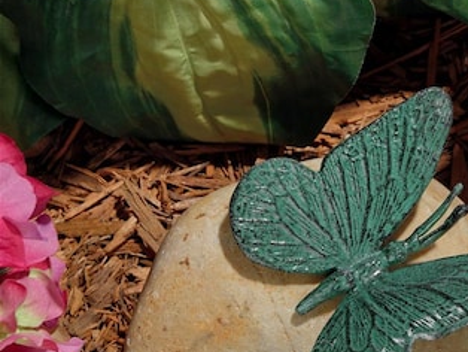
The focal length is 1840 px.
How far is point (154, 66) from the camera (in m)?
0.828
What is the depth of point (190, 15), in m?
0.817
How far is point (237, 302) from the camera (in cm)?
75.0
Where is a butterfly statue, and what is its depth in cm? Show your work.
Position in the image: (364, 249)
Endpoints: (292, 160), (435, 336)
Apparent span = √((435 - 292)² + (336 - 160)²) = 227 px
Actual span ≈ 9.0 cm
Distance = focal length · actual span / apparent span = 1840 · 9.0 / 227 = 73.0 cm
